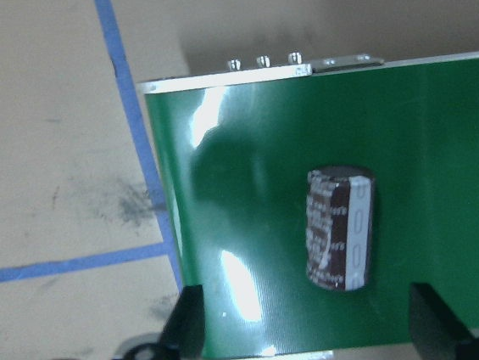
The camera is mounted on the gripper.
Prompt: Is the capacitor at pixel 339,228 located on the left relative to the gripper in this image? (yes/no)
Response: no

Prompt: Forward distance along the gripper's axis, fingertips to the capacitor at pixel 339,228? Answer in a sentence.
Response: Along the tool axis, the capacitor at pixel 339,228 sits beyond the tool tip by 0.026 m.

